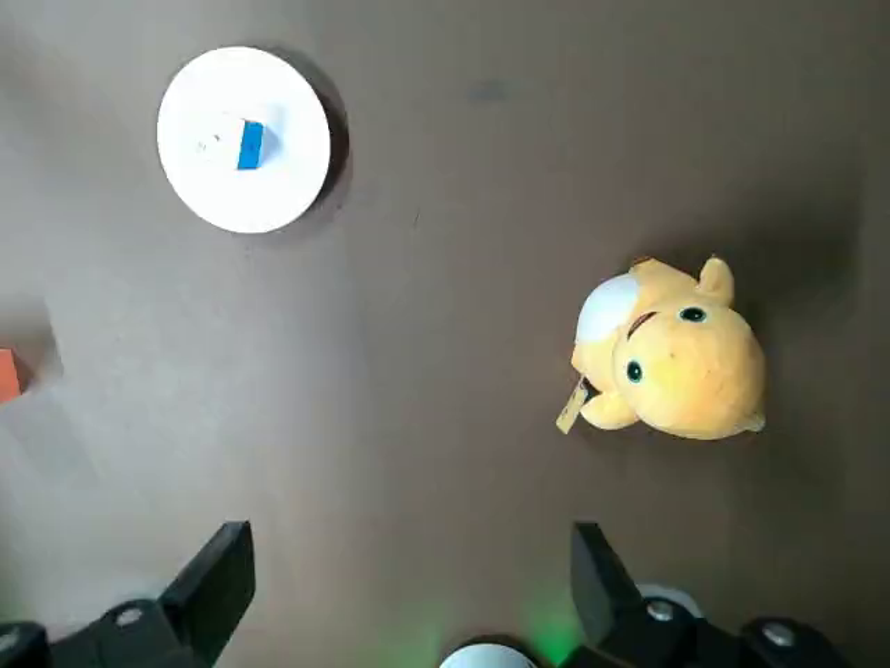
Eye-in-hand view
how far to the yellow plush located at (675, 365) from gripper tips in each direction Right by 17.5 centimeters; up by 0.6 centimeters; forward by 24.2 centimeters.
